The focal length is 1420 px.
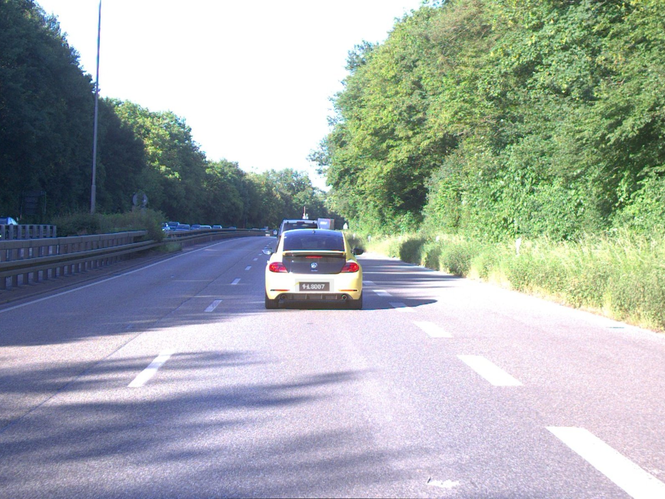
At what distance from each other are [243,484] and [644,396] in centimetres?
583

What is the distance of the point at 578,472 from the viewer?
9070 mm

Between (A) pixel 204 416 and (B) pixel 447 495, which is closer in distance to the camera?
(B) pixel 447 495

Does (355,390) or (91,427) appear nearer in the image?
(91,427)

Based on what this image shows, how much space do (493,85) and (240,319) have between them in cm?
2994

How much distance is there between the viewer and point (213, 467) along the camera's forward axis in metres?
9.03

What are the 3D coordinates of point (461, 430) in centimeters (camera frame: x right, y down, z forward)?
(97, 135, 1069)

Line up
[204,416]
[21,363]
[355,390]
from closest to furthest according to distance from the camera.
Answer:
[204,416] < [355,390] < [21,363]

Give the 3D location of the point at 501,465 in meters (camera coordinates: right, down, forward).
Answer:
(1.10, 1.39, 9.25)

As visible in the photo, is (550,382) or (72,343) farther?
(72,343)

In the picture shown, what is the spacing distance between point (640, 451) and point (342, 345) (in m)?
8.45

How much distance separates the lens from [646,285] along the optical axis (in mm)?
22787

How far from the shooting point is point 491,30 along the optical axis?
187ft

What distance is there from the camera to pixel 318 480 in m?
8.57

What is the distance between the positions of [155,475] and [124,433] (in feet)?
5.72

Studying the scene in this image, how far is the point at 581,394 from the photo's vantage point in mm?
13177

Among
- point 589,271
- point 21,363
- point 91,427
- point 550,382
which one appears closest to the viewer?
point 91,427

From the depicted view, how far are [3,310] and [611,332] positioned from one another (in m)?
10.8

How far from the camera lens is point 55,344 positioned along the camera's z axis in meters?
18.0

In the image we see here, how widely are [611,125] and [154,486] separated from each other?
2700cm

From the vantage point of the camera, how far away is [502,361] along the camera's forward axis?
1633cm

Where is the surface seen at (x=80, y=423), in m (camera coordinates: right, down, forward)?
(-1.94, 1.33, 10.95)

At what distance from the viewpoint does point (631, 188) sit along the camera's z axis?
124 ft
